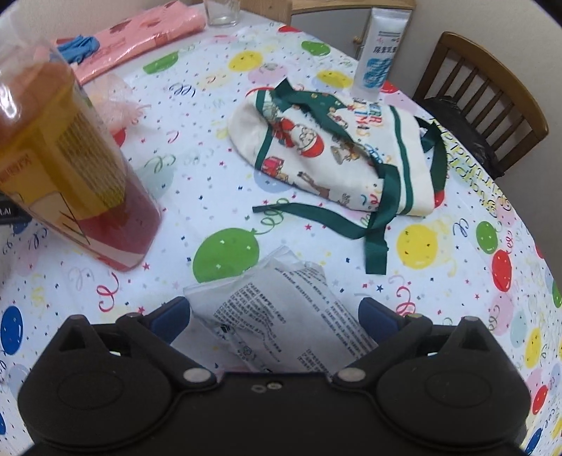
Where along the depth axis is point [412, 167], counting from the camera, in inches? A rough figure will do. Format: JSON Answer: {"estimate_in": 7}
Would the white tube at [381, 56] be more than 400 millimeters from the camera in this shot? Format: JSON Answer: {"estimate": false}
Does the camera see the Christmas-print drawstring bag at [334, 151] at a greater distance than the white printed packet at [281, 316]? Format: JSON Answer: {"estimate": true}
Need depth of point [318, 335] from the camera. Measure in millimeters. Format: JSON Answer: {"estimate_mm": 123}
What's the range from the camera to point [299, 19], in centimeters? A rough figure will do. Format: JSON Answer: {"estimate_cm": 34}
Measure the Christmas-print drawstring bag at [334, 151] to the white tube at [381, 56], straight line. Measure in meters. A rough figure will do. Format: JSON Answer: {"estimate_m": 0.13}
